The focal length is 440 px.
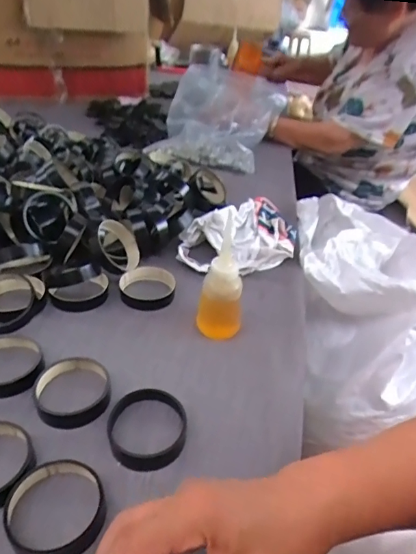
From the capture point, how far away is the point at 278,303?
0.556m

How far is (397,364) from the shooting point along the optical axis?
0.630 meters

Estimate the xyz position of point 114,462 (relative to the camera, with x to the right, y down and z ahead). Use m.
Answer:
(-0.077, 0.153, 0.361)

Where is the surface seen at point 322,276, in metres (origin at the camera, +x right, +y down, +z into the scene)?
(0.162, 0.000, 0.622)

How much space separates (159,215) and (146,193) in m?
0.059

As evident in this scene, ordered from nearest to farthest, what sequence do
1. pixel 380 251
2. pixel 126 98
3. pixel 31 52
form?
pixel 380 251 → pixel 31 52 → pixel 126 98

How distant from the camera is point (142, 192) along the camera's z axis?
63.0 cm

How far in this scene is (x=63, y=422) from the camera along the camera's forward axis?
0.389 metres

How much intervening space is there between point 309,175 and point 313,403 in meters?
0.713

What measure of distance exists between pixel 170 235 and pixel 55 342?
0.707 ft

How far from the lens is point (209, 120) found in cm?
98.6

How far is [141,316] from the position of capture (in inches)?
20.02

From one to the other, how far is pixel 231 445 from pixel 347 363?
32.7cm

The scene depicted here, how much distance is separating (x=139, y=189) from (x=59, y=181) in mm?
111

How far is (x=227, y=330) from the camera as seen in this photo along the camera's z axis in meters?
0.493

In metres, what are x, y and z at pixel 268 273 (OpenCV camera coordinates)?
(0.082, -0.004, 0.599)

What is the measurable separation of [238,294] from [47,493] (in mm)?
246

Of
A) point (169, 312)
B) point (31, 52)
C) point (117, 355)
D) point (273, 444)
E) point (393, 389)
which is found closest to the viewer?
point (273, 444)

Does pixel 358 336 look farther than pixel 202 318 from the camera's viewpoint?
Yes

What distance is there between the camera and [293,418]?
0.398 m

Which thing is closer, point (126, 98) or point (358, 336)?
point (358, 336)

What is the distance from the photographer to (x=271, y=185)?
84.5cm

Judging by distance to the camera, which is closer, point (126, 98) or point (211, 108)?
point (211, 108)
